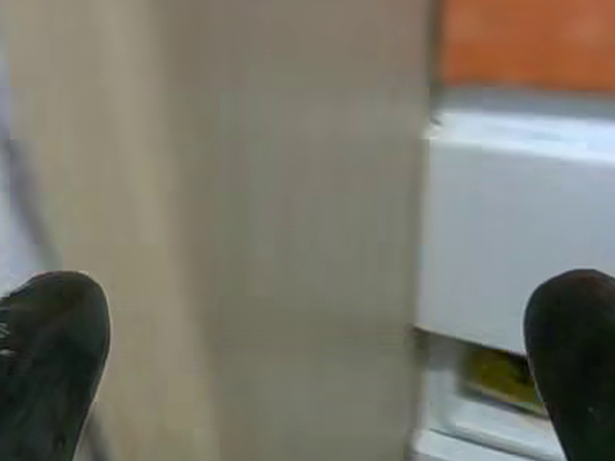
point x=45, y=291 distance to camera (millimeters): 87
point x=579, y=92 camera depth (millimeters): 411
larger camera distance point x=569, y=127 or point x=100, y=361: point x=569, y=127
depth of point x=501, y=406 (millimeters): 594
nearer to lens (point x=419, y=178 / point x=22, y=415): point x=22, y=415
